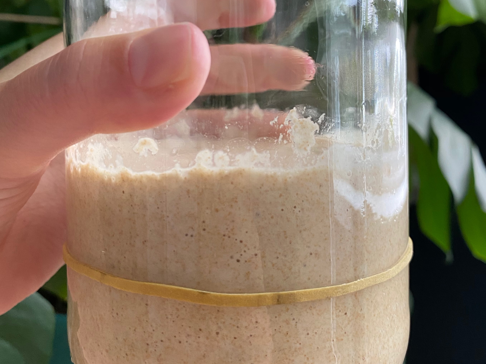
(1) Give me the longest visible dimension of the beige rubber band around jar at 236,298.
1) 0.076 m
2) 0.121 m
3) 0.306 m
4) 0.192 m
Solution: 1
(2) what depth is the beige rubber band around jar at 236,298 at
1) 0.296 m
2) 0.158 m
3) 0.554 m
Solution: 2
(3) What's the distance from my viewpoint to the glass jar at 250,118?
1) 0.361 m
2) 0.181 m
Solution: 2
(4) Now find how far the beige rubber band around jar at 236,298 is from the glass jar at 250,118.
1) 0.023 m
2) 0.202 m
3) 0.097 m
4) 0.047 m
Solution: 4
